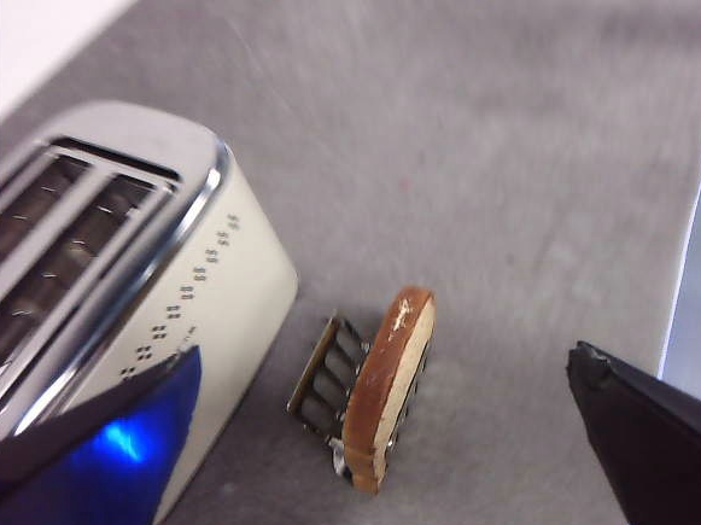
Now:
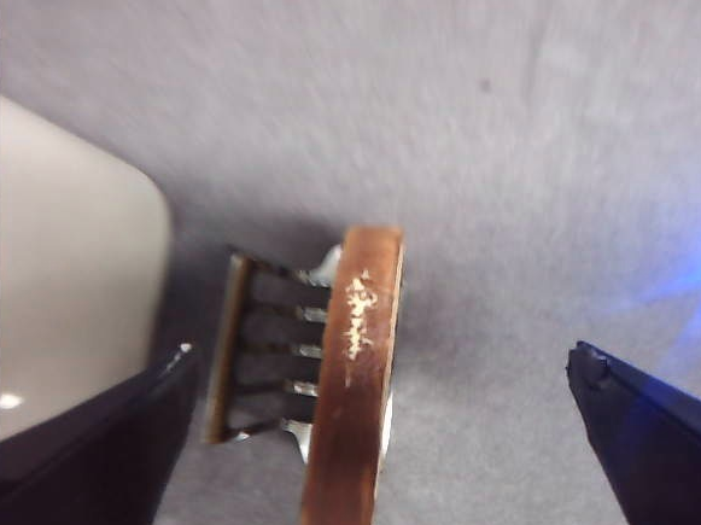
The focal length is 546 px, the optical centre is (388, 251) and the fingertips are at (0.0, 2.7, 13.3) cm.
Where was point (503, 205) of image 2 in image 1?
[506, 332]
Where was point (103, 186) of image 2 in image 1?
[269, 258]
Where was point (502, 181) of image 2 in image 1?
[508, 317]
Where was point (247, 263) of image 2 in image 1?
[339, 321]
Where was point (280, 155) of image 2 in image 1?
[372, 271]
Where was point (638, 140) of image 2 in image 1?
[603, 312]
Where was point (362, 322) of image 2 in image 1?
[402, 317]
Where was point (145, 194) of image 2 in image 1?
[292, 270]
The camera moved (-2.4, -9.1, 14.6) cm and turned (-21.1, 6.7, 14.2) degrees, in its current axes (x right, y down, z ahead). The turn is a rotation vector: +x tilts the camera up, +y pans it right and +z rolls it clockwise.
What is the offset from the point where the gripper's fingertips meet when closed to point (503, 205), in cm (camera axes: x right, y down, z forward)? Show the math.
In image 1: (506, 332)
Lens distortion: small
Corrected for the turn = (506, 332) rotated by (21.1, -6.7, -14.2) degrees = (433, 107)
Parallax in y = 107 - 205 = -98 px
Pixels from centre = 107 - 251 = -144 px
Depth = (focal length * move down - pixels from centre * move ahead) / parallax = (546 * (-9.1) - (-144) * 14.6) / (-98) = (-4968.6 - (-2102.4)) / (-98) = -2866.2 / (-98) = 29.2 cm
Right of the camera = (x - centre x) * depth / focal length = (503 - 388) * 29.2 / 546 = 6.2 cm
Down from the camera = (y - centre y) * depth / focal length = (205 - 251) * 29.2 / 546 = -2.5 cm
Offset = (right, down, depth) - fingertips = (6.2, -2.5, 29.2) - (0.0, 2.7, 13.3) = (6.2, -5.2, 15.9) cm
Between the fingers? no
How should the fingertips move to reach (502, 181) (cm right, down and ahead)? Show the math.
In image 1: (508, 317)
Lens distortion: small
Corrected for the turn = (508, 317) rotated by (21.1, -6.7, -14.2) degrees = (432, 91)
Parallax in y = 91 - 181 = -90 px
Pixels from centre = 91 - 251 = -160 px
Depth = (focal length * move down - pixels from centre * move ahead) / parallax = (546 * (-9.1) - (-160) * 14.6) / (-90) = (-4968.6 - (-2336)) / (-90) = -2632.6 / (-90) = 29.3 cm
Right of the camera = (x - centre x) * depth / focal length = (502 - 388) * 29.3 / 546 = 6.1 cm
Down from the camera = (y - centre y) * depth / focal length = (181 - 251) * 29.3 / 546 = -3.8 cm
Offset = (right, down, depth) - fingertips = (6.1, -3.8, 29.3) - (0.0, 2.7, 13.3) = (6.1, -6.5, 16.0) cm
Between the fingers? no
